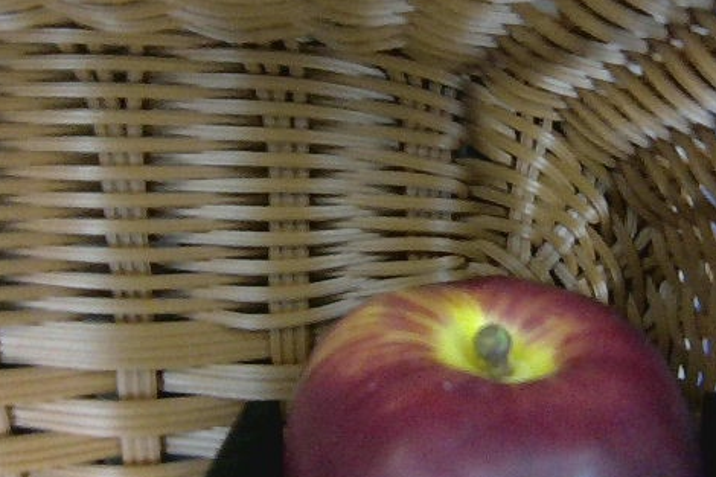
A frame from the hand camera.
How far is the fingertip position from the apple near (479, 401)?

1.8 inches

